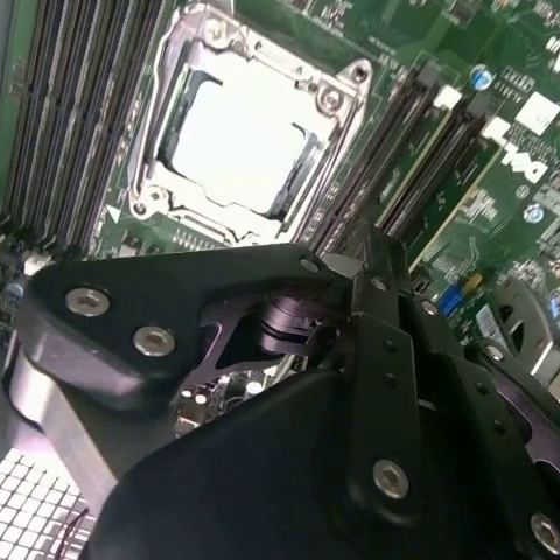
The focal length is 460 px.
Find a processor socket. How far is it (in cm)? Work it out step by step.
Pixel: (247, 133)
Endpoints: (213, 239), (274, 43)
Size in pixels = √((274 − 213)² + (239 − 43)²) = 205 px
Real size ≈ 8.4 cm
Distance from the camera = focal length × real size / size in pixels = 460 × 8.4 / 205 = 18.8 cm
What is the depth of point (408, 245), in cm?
18.9
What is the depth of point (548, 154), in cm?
18.4
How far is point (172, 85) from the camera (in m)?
0.170
